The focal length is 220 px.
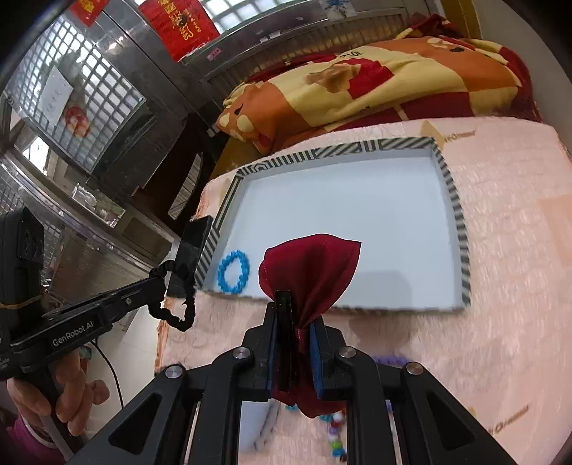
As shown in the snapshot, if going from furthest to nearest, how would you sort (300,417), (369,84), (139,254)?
(139,254)
(369,84)
(300,417)

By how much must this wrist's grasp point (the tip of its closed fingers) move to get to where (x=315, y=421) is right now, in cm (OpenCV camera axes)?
(2.6, 13.1, 4.2)

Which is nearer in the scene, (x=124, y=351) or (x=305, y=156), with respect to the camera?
(x=305, y=156)

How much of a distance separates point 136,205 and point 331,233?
1.378 feet

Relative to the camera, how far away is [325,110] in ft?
0.978

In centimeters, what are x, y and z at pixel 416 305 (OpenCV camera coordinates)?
(12.3, 5.0, 18.2)

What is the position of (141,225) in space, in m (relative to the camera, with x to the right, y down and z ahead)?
(-1.373, -0.259, 1.720)

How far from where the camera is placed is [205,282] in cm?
30.4

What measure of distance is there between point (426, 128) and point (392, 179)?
11.7 cm

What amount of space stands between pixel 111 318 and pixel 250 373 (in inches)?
4.30

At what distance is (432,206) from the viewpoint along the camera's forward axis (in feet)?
0.710

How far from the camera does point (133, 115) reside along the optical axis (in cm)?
53.2

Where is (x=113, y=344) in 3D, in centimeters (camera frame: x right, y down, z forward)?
(-207.2, 108.1, 182.5)

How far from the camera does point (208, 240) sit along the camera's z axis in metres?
0.315

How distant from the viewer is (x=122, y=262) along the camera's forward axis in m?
1.620

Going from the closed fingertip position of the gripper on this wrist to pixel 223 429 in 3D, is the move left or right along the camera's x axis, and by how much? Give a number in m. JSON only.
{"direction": "left", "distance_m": 0.019}

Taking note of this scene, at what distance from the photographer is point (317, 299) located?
98mm

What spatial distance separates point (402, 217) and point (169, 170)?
517mm

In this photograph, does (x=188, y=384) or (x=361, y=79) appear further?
(x=361, y=79)

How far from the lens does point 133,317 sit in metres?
1.804

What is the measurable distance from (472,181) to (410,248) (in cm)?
14.3

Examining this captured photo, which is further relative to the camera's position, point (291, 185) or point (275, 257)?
point (291, 185)

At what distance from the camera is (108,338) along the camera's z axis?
6.374 ft

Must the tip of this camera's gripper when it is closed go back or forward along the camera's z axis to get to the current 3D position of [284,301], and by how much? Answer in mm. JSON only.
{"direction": "back", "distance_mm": 28}

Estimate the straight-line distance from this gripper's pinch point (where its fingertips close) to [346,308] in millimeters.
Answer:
78

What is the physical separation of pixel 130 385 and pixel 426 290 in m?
2.387

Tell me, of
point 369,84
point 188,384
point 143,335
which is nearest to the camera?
point 188,384
